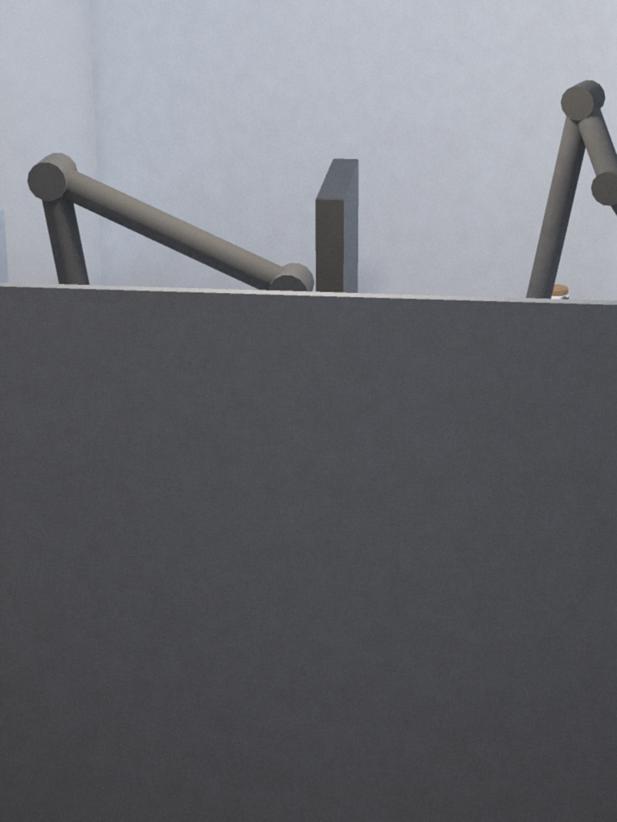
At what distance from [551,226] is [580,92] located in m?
0.262

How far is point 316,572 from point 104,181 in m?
4.652

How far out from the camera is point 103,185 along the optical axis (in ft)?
10.667

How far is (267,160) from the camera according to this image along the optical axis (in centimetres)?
661.9

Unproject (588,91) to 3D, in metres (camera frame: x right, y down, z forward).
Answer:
(0.504, -0.575, 3.228)

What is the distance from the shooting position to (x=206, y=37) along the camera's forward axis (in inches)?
262.52

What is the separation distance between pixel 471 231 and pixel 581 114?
9.158 feet

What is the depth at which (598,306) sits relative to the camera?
2.676 meters

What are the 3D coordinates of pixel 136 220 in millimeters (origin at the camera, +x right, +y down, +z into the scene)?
(-309, -344, 3232)

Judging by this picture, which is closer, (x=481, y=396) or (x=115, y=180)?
(x=481, y=396)

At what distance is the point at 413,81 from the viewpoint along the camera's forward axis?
237.81 inches

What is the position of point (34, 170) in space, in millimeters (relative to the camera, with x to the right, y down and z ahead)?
(-493, -433, 3230)

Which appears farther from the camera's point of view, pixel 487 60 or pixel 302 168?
pixel 302 168

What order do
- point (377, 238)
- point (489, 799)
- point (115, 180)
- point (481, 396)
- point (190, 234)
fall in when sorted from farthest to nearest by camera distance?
point (115, 180) > point (377, 238) > point (190, 234) > point (489, 799) > point (481, 396)

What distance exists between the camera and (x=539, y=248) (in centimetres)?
338.5

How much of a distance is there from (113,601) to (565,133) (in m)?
1.191

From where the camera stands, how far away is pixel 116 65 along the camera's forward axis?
7061 millimetres

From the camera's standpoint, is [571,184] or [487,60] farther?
[487,60]

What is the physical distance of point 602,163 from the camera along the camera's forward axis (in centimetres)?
323.5

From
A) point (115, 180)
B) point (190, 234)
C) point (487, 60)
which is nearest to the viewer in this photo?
point (190, 234)

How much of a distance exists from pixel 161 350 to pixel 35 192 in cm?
61.6

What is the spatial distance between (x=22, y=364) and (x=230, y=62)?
3.998 m

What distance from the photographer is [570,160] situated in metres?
3.298
